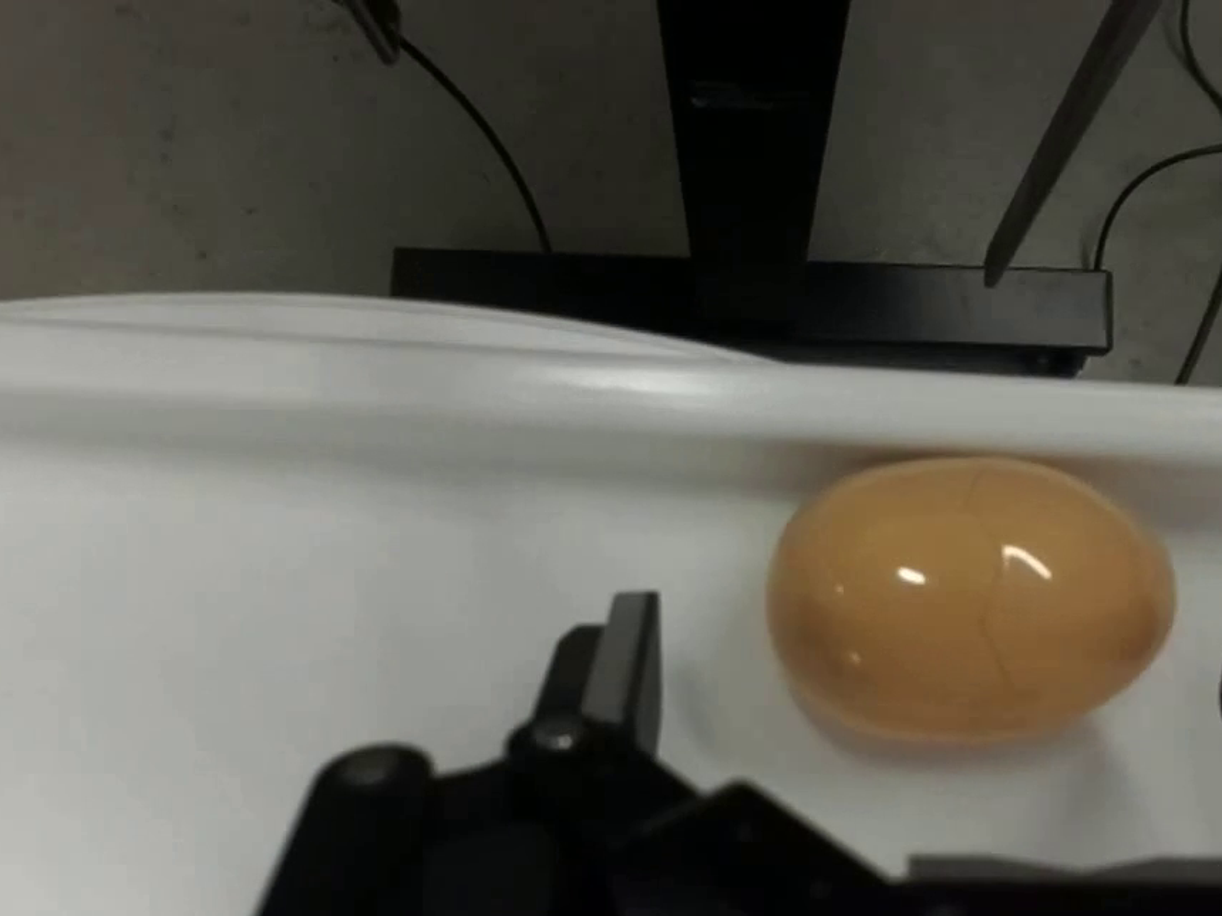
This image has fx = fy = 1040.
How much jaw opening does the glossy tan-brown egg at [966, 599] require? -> 68 millimeters
